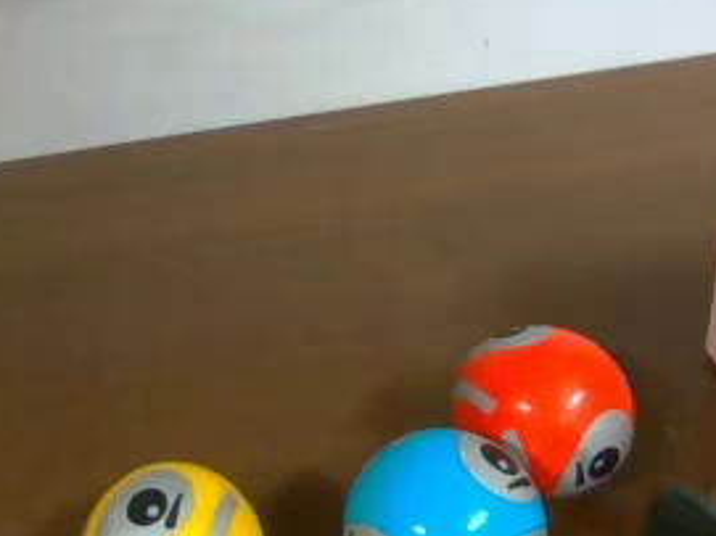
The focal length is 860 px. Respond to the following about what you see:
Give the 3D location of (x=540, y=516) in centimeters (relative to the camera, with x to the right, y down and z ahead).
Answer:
(5.0, 7.0, 25.5)

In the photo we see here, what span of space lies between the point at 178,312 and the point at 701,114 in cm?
34.7

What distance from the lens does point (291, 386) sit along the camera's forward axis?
373mm

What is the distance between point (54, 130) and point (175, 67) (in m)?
0.105

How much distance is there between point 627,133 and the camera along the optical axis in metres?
0.546

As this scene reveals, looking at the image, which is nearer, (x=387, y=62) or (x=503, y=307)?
(x=503, y=307)

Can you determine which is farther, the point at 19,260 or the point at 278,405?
the point at 19,260

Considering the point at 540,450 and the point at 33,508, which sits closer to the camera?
the point at 540,450

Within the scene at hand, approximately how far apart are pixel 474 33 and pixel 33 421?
40.3 cm

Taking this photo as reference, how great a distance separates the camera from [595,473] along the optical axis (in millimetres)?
295

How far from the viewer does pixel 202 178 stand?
55.5 centimetres

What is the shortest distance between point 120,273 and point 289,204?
10.9 centimetres

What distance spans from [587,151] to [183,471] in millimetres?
357

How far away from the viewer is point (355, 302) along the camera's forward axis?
42.3 cm

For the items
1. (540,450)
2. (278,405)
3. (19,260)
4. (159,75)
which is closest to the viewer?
(540,450)

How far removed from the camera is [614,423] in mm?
291

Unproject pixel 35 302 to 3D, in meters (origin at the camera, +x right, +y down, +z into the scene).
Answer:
(-0.175, 0.019, 0.450)

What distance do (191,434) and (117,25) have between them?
340mm

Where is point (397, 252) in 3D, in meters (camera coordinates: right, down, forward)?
(0.019, -0.009, 0.457)

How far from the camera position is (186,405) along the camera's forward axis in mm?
369

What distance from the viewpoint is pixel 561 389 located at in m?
0.286

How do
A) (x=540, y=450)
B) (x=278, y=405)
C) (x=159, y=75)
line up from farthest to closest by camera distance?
(x=159, y=75) → (x=278, y=405) → (x=540, y=450)

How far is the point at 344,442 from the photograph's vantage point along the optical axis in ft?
1.126
